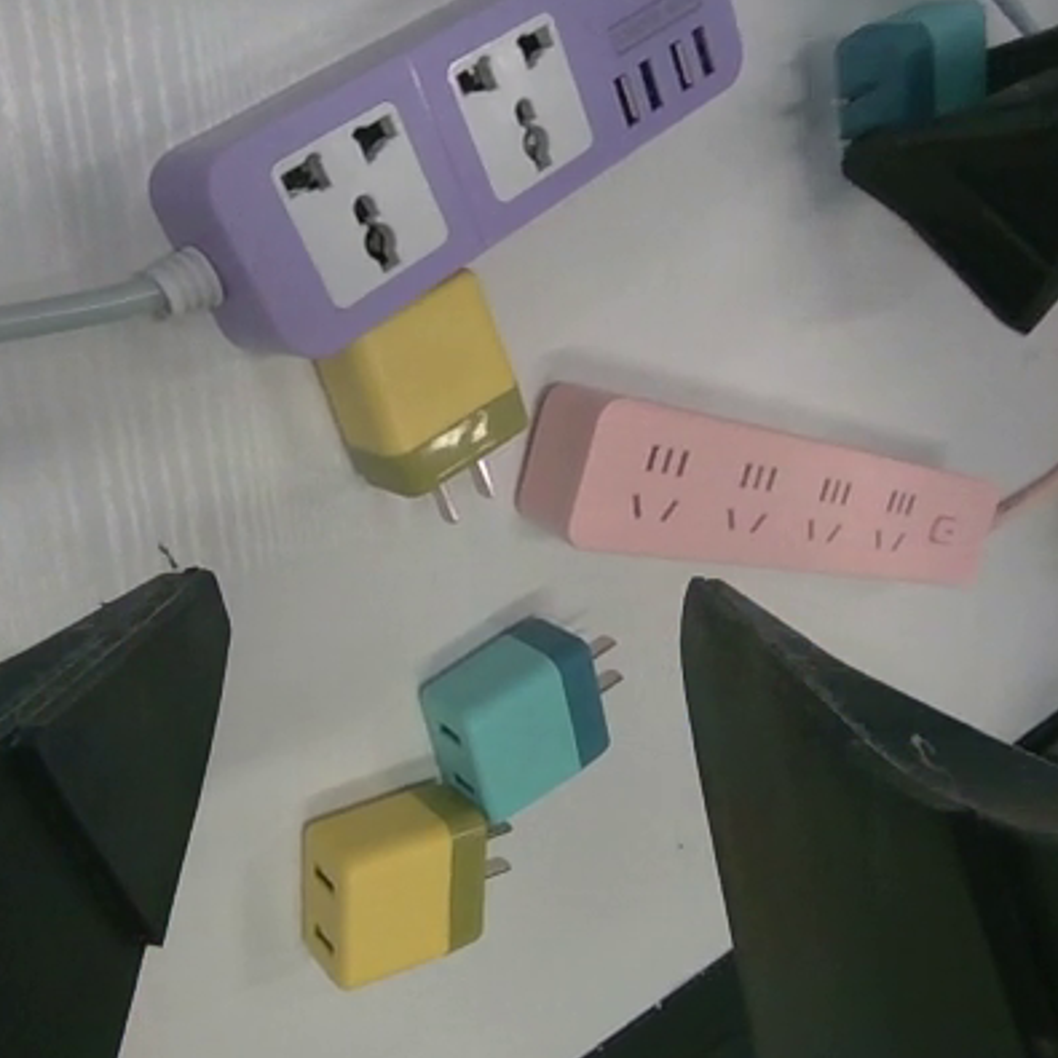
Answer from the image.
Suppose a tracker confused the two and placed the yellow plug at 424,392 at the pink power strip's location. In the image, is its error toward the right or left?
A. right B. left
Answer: A. right
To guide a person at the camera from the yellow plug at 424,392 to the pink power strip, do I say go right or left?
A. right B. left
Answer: A. right
